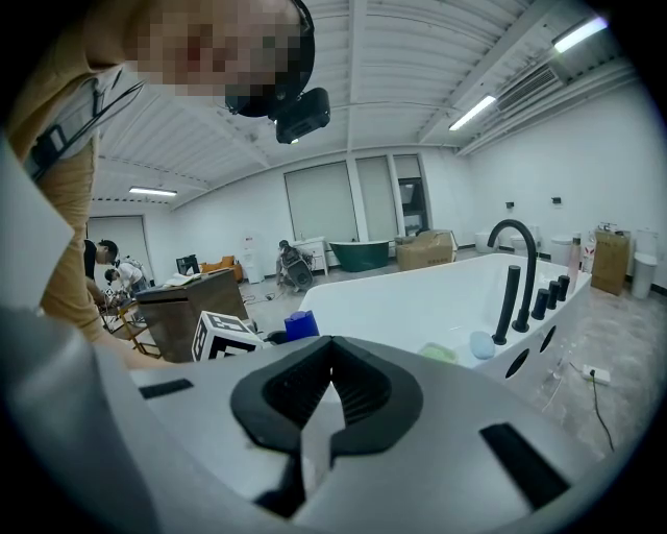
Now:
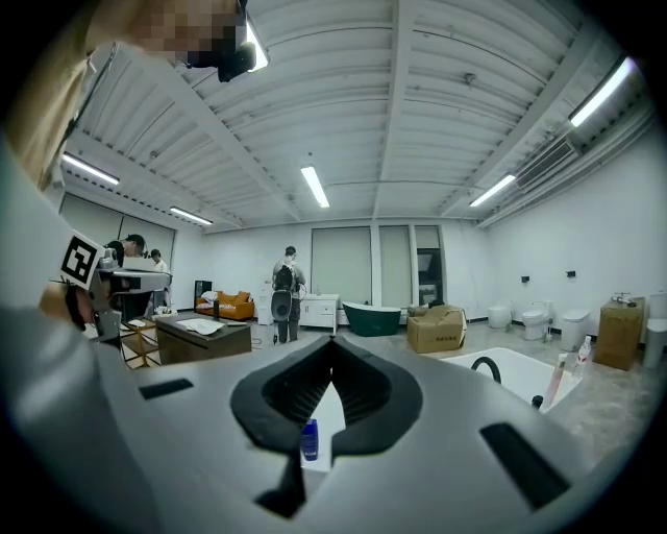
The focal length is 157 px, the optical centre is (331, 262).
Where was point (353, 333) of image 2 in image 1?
[345, 271]
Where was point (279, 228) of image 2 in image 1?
[249, 180]
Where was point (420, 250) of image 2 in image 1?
[401, 181]
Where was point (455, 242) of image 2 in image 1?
[437, 170]
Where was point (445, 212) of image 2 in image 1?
[424, 138]
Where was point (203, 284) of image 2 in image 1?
[185, 260]
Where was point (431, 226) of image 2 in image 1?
[411, 155]
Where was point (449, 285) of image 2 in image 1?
[434, 213]
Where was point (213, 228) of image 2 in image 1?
[179, 201]
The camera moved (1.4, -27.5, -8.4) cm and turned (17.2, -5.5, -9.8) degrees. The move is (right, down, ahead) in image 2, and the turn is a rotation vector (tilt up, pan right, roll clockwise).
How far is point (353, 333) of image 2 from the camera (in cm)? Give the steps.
Same point in image 1: (345, 271)
Lens distortion: small
Corrected for the turn = (345, 271) rotated by (-17.2, 5.5, 9.8) degrees = (356, 325)
Shift in y = 325 − 333 = -8 px, too small to triangulate
Estimated depth ≈ 319.3 cm
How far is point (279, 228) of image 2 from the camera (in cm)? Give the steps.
Same point in image 1: (249, 180)
Lens distortion: too large to triangulate
Estimated depth ≈ 424.2 cm
